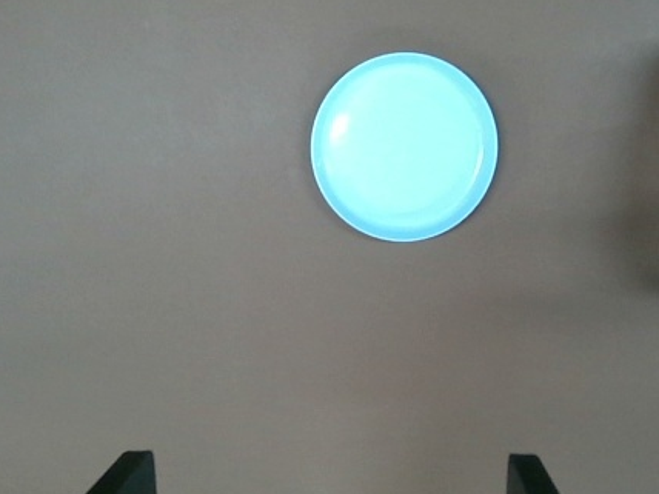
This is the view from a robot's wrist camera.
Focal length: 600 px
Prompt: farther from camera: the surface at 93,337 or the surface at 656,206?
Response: The surface at 93,337.

